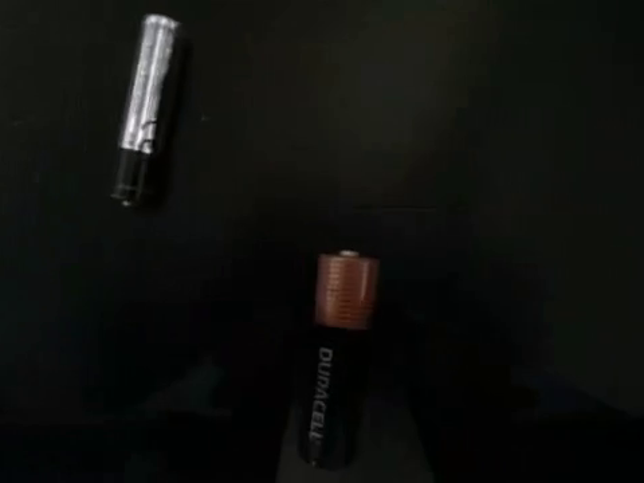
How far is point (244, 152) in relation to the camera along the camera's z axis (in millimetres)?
109

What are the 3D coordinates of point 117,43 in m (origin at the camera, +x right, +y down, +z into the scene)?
(-0.051, -0.049, 0.106)

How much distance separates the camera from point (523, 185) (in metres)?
0.11

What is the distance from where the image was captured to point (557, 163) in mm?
115

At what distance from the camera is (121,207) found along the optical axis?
10.7 centimetres

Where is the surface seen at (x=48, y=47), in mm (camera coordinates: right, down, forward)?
(-68, -48, 104)

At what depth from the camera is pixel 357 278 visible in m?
0.10

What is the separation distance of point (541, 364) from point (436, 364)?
5.2 centimetres

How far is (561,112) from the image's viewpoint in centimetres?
11.5

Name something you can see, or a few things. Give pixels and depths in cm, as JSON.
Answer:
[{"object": "silvery battery", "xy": [146, 109], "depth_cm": 10.1}, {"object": "copper-topped Duracell battery", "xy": [334, 369], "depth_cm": 10.0}]

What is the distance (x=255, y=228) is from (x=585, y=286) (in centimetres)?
8.7

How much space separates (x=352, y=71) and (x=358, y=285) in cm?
5.4

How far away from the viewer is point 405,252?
11.3 cm

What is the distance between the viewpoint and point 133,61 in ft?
0.35

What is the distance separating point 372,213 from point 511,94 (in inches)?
1.85
